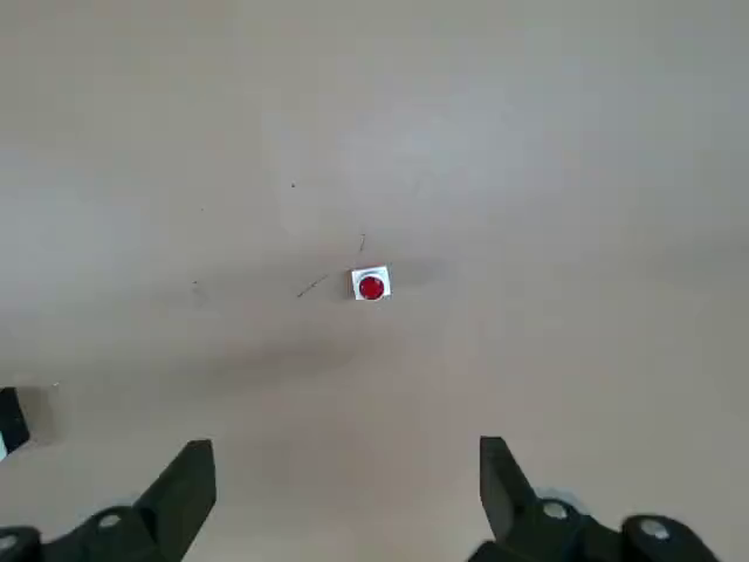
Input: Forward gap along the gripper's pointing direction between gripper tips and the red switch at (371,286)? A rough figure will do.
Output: 29 cm
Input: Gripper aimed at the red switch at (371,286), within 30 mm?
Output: yes
